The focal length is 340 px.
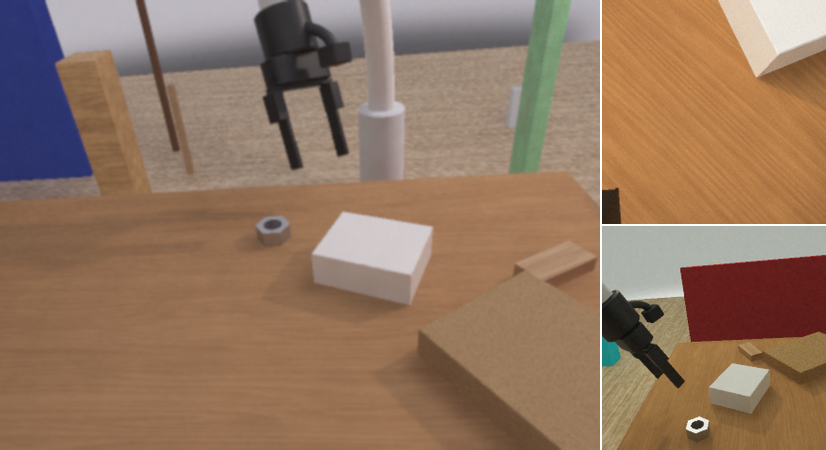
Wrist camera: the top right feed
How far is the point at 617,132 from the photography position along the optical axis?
18.8cm

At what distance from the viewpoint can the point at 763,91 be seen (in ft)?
0.68

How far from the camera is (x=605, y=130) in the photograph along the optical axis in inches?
7.38

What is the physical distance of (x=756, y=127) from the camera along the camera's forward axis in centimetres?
20.1
